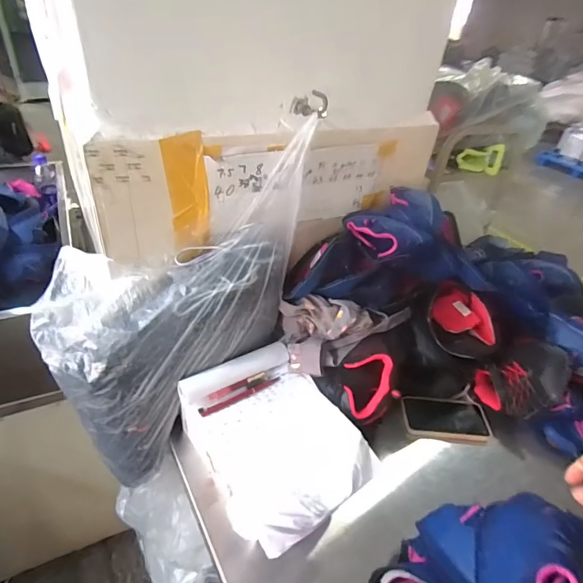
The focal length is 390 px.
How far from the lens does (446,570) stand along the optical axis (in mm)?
454

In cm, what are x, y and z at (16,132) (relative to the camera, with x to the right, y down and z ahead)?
(-87.0, -50.5, 125.0)

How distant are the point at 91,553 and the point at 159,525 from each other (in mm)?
661

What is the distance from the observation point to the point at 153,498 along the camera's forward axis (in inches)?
31.55

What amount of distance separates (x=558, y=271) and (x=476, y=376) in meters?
0.293

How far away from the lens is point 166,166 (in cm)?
56.2

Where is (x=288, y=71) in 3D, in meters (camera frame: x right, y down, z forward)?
(-0.005, -0.356, 0.637)

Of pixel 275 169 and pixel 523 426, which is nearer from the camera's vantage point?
pixel 275 169

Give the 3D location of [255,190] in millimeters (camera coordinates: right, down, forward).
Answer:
(-59, -166, 650)

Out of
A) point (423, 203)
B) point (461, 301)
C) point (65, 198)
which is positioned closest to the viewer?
point (423, 203)

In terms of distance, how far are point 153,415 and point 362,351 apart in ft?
1.195

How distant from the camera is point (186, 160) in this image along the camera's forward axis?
570mm

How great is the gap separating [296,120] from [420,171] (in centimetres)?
33.2

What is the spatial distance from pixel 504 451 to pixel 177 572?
2.302 feet

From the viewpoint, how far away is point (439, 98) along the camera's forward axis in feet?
3.141

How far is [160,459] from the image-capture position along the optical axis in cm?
70.9

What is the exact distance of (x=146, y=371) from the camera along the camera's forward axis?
0.590 metres

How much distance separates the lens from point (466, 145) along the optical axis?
3.437 feet

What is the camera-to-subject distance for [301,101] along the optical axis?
2.080 ft

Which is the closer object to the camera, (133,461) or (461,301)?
(133,461)

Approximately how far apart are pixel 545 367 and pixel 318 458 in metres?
0.496

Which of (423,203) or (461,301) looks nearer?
(423,203)

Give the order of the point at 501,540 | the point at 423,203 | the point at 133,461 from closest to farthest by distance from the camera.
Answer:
the point at 501,540 → the point at 133,461 → the point at 423,203
